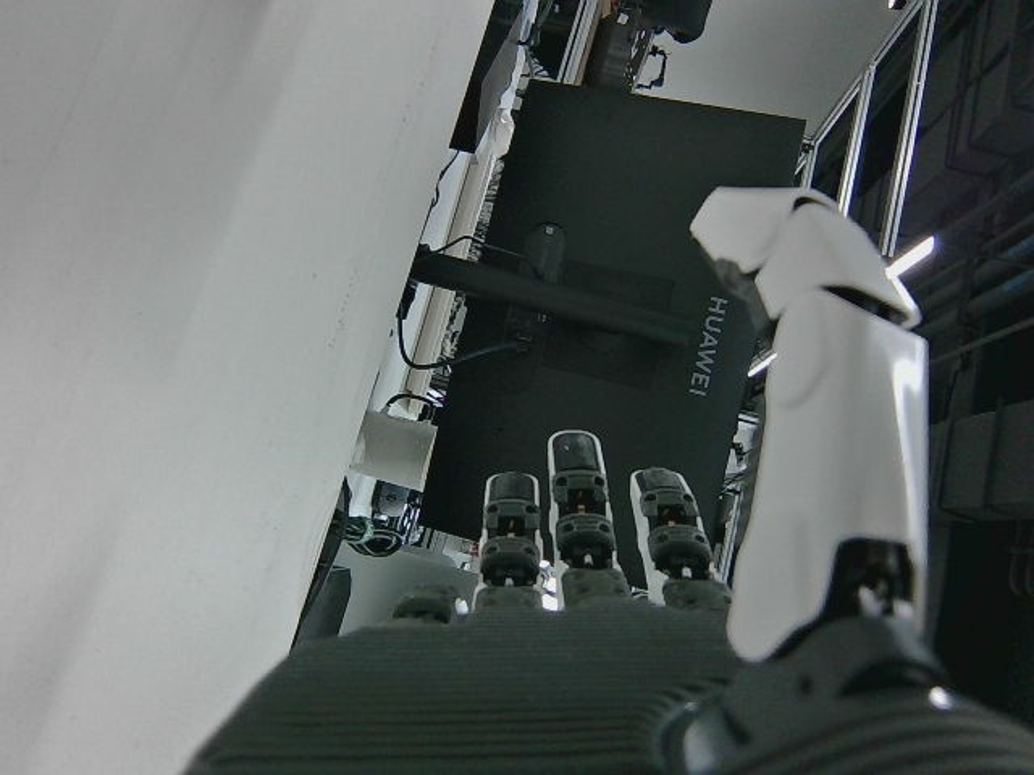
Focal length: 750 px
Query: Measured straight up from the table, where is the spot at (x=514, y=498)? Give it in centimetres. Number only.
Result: 14
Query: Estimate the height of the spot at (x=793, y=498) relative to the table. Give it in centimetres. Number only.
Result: 18
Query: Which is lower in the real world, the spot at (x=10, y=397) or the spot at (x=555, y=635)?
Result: spot at (x=10, y=397)
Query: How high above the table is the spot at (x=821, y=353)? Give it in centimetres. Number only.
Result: 18
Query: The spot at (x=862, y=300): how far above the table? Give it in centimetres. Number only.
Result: 19
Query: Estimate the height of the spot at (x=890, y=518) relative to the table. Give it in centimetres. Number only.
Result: 19
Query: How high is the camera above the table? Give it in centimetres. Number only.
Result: 15
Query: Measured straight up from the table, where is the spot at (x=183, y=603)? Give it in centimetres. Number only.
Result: 0
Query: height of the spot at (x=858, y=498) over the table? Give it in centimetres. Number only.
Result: 19
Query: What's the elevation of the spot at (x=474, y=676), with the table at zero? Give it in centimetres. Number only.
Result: 15
